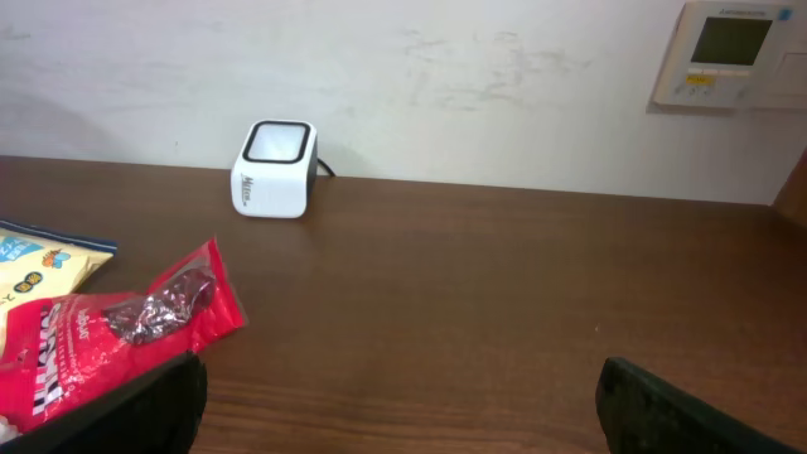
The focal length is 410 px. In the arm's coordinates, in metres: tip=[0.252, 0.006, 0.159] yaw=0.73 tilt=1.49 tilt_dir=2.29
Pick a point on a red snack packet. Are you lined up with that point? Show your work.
Red snack packet: pixel (88, 339)
Going straight down, the gripper lands: below the picture
Offset right in the picture ≈ -0.202 m
Offset up in the picture ≈ 0.133 m
Picture right, in the arm's axes = (cos(yaw), sin(yaw)) = (cos(0.73), sin(0.73)) = (0.745, 0.667)
Picture up, in the arm's axes = (-sin(yaw), cos(yaw)) = (-0.667, 0.745)
Move = offset right × picture right + offset up × picture up = -0.202 × (0.745, 0.667) + 0.133 × (-0.667, 0.745) = (-0.239, -0.036) m
Goal = tip + move = (0.252, 0.006) + (-0.239, -0.036) = (0.013, -0.030) m
Distance to move = √((-0.239)² + (-0.036)²) = 0.242 m
Lined up (within 0.02 m)? 0.242 ≥ 0.02, so no
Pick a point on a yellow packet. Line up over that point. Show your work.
Yellow packet: pixel (48, 259)
Going straight down, the gripper lands: below the picture
Offset right in the picture ≈ -0.288 m
Offset up in the picture ≈ 0.213 m
Picture right, in the arm's axes = (cos(yaw), sin(yaw)) = (cos(0.73), sin(0.73)) = (0.745, 0.667)
Picture up, in the arm's axes = (-sin(yaw), cos(yaw)) = (-0.667, 0.745)
Move = offset right × picture right + offset up × picture up = -0.288 × (0.745, 0.667) + 0.213 × (-0.667, 0.745) = (-0.357, -0.033) m
Goal = tip + move = (0.252, 0.006) + (-0.357, -0.033) = (-0.105, -0.027) m
Distance to move = √((-0.357)² + (-0.033)²) = 0.359 m
Lined up to begin with (within 0.02 m)? 0.359 ≥ 0.02, so no
